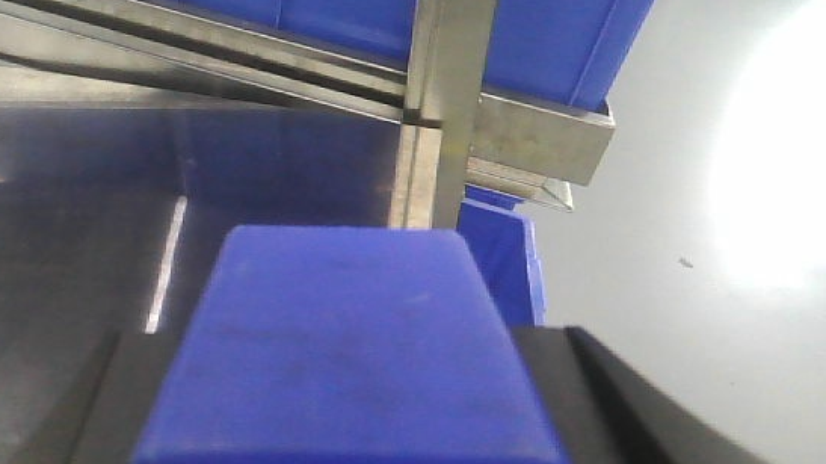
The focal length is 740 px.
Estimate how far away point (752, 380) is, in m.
1.411
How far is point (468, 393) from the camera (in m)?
0.076
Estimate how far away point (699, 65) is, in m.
2.689
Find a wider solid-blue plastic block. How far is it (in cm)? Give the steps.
Position in the image: (348, 413)
Edges: (160, 395), (535, 395)
Apparent span = 535 - 160 = 375 px
Actual span ≈ 3.8 cm
Depth = focal length × actual span / apparent span = 740 × 3.8 / 375 = 7.5 cm
